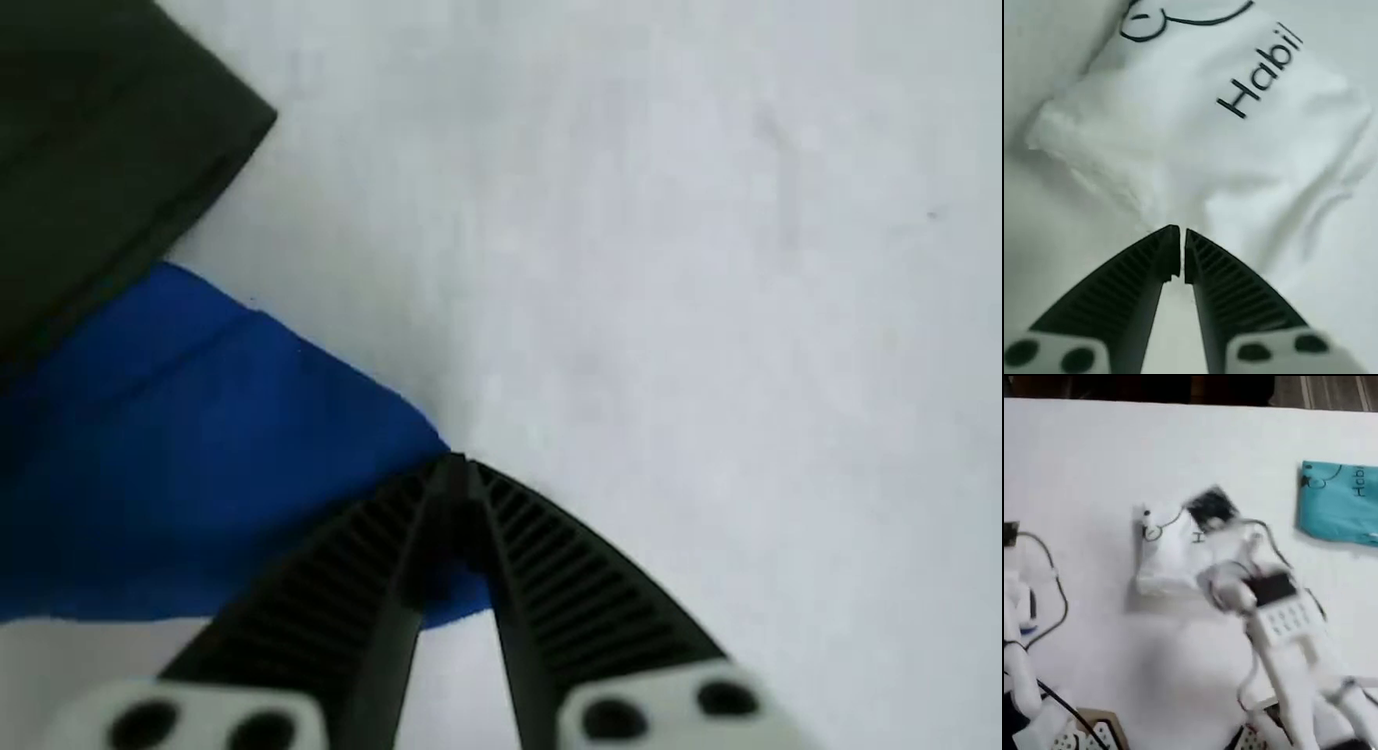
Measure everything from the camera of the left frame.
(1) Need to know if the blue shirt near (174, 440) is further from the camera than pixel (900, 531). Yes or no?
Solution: no
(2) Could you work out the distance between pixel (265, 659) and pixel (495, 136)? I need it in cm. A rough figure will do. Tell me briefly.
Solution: Measured point to point, pixel (265, 659) and pixel (495, 136) are 9 cm apart.
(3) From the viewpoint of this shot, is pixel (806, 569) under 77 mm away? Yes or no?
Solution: no
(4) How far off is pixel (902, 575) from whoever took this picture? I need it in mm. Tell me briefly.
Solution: The camera sees pixel (902, 575) at a depth of 136 mm.
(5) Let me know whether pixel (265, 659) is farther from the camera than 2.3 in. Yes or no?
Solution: yes
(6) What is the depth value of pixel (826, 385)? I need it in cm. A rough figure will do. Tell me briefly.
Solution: In this image, the depth of pixel (826, 385) is roughly 13 cm.
